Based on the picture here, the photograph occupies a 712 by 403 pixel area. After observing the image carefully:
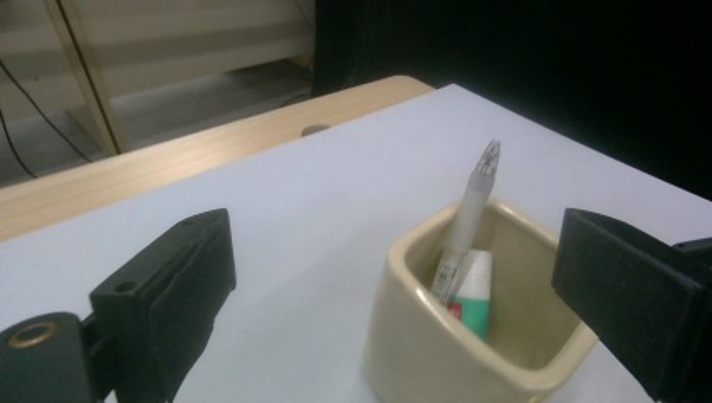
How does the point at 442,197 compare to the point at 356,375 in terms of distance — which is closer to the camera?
the point at 356,375

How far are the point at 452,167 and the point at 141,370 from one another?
0.376 metres

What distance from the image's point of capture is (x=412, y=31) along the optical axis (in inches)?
47.00

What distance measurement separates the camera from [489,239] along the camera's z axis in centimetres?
19.9

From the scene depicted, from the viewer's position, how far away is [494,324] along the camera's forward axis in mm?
220

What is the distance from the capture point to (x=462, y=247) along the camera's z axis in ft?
0.586

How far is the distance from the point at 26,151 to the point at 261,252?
1569mm

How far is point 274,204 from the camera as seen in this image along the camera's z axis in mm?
324

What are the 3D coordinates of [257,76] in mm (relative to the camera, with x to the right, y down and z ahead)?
(-538, -693, 2018)

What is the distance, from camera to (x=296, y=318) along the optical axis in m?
0.243

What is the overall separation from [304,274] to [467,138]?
286 millimetres

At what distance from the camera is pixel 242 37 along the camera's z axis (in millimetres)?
1485

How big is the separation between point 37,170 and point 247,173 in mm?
1366

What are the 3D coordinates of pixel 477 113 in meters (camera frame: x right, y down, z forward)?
(0.173, -0.122, 0.508)

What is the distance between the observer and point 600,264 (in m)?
0.077

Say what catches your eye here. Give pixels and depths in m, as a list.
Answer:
- grey pen (465, 220): 0.176 m
- small white-and-green tube (472, 291): 0.187 m

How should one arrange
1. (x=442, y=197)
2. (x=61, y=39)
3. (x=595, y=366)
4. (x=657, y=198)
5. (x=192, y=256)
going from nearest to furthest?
(x=192, y=256)
(x=595, y=366)
(x=442, y=197)
(x=657, y=198)
(x=61, y=39)
